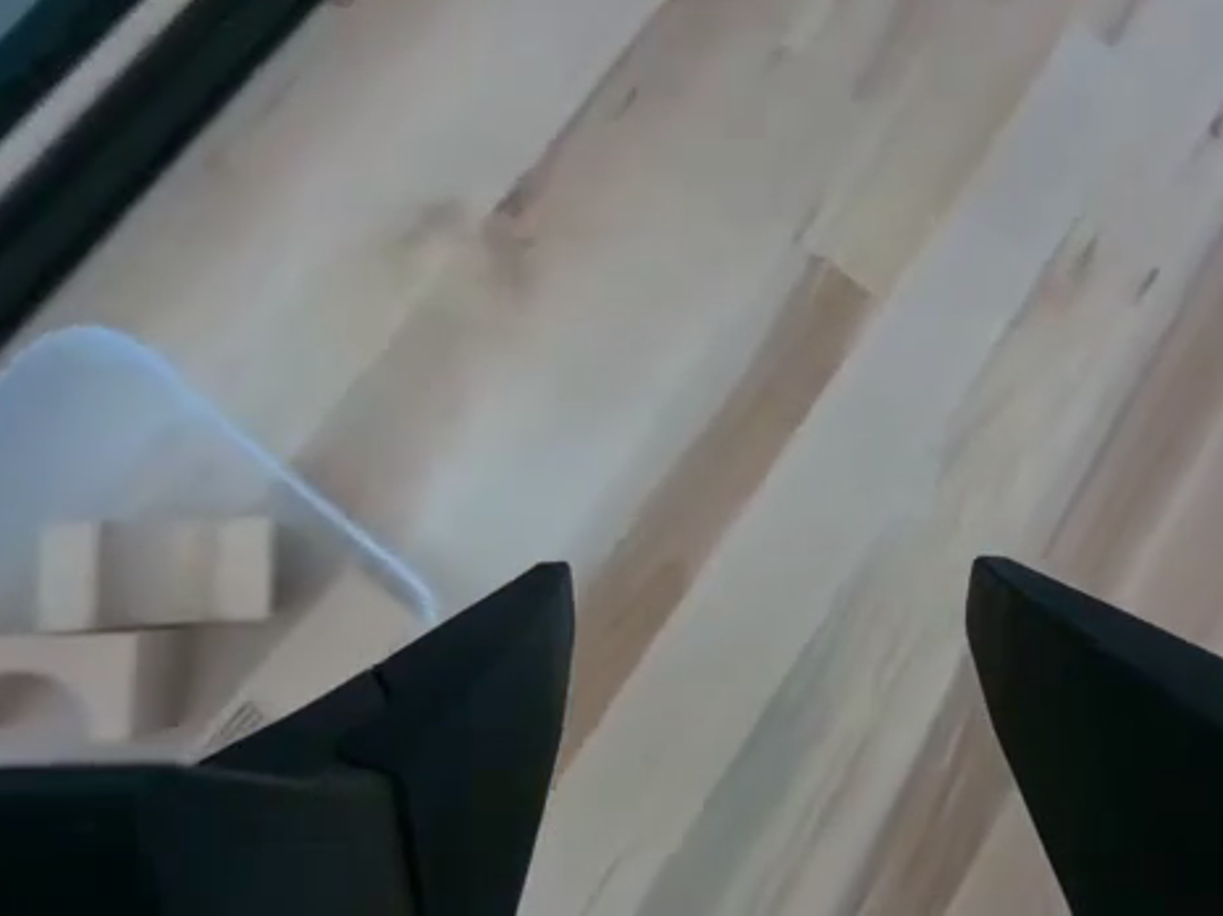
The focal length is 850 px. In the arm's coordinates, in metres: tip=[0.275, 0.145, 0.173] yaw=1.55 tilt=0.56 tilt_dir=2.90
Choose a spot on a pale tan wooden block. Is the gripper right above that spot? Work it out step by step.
Pale tan wooden block: pixel (114, 670)
Going straight down, the gripper lands at: (651, 616)
Error right in the image ≈ -0.153 m
Error up in the image ≈ -0.015 m
Image right, in the arm's axes = (cos(yaw), sin(yaw)) = (cos(1.55), sin(1.55)) = (0.021, 1.000)
Image up, in the arm's axes = (-sin(yaw), cos(yaw)) = (-1.000, 0.021)
Move = error right × image right + error up × image up = -0.153 × (0.021, 1.000) + (-0.015) × (-1.000, 0.021) = (0.012, -0.153) m
New position = tip + move = (0.275, 0.145) + (0.012, -0.153) = (0.287, -0.008) m
Distance to move = √(0.012² + (-0.153)²) = 0.153 m
Lined up (within 0.02 m)? 0.153 ≥ 0.02, so no
